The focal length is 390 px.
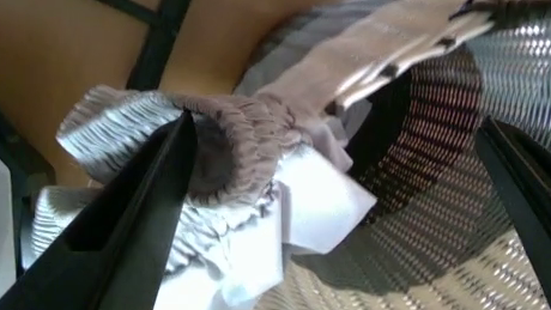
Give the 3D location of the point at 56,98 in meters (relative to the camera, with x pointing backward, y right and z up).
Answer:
(-0.524, -0.281, 0.073)

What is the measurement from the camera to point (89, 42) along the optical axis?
507 mm

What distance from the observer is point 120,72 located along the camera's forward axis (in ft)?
1.766

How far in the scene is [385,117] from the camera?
0.644m

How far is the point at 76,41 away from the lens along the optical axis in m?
0.502

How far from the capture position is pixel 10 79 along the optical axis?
494 millimetres

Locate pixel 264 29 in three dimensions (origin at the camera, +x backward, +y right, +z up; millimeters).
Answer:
(-576, -16, 187)

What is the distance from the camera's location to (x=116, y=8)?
0.499m

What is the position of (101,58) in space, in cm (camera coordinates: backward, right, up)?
(-52.1, -22.5, 12.6)

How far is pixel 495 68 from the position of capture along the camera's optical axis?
0.518 metres

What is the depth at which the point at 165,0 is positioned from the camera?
51.3 cm

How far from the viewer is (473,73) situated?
550 mm
